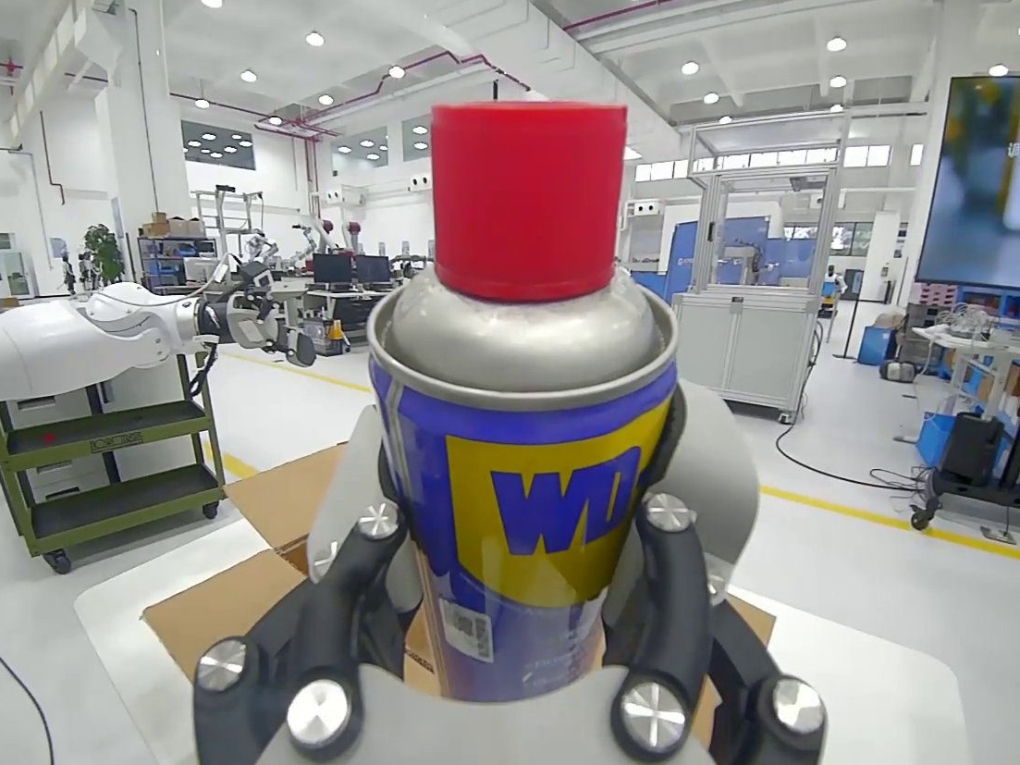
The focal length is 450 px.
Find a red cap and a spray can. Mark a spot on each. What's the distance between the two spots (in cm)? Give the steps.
Red cap: at (527, 178), depth ≈ 6.7 cm
Spray can: at (523, 376), depth ≈ 7.2 cm
Difference across the image ≈ 3.0 cm
Depth difference = 7.2 - 6.7 = 0.5 cm
Straight-line distance = √(difference across the image² + depth difference²) = √(3.0² + 0.5²) = 3.0 cm
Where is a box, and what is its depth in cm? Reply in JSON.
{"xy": [281, 500], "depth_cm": 51.2}
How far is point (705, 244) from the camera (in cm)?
340.5
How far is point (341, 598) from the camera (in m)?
0.075
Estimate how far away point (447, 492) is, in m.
0.083
